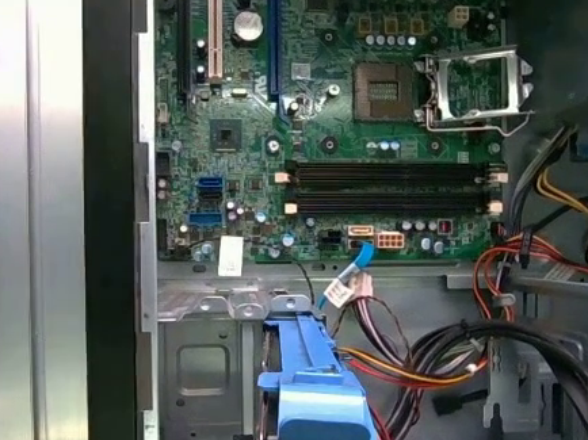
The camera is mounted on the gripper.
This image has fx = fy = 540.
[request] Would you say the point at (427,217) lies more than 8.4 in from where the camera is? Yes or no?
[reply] yes
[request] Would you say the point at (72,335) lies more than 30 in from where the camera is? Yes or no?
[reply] no
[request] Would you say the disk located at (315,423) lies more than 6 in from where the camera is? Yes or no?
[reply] no
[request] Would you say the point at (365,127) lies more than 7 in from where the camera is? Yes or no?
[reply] yes
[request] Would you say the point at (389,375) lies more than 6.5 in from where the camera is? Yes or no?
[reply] yes
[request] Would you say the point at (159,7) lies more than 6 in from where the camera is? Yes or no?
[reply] yes
